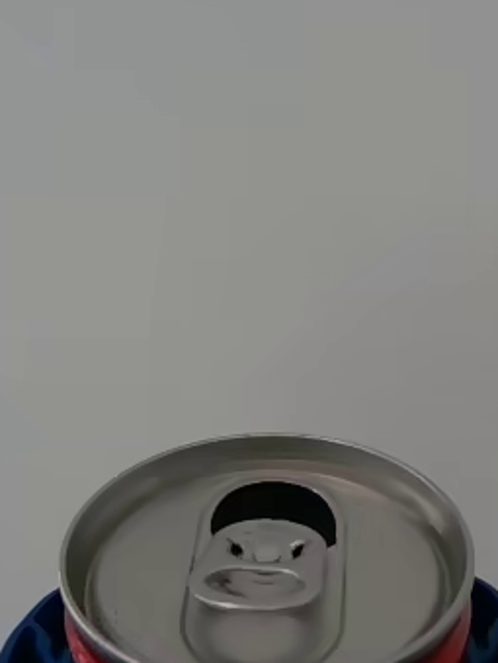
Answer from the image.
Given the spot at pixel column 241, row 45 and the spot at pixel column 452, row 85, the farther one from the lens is the spot at pixel column 241, row 45.
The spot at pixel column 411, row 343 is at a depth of 0.26 m.
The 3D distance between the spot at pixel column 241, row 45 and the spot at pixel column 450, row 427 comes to 0.15 m.
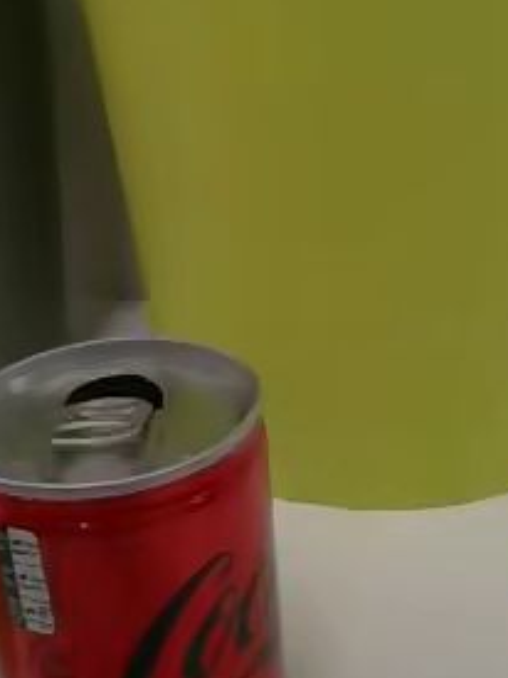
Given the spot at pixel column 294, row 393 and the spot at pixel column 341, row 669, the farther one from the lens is the spot at pixel column 294, row 393.
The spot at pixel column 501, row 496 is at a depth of 0.32 m.
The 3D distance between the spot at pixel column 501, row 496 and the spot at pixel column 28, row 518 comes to 0.21 m.
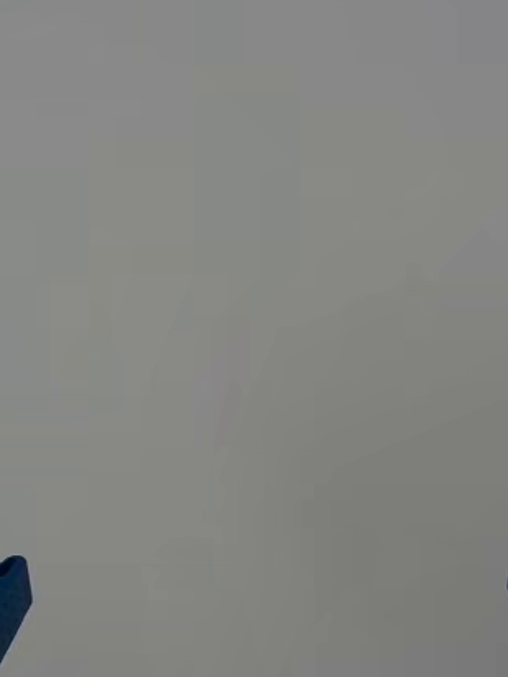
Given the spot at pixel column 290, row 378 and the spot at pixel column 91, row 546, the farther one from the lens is the spot at pixel column 91, row 546.
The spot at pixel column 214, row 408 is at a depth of 0.27 m.
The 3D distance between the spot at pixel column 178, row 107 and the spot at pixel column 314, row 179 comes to 0.07 m.
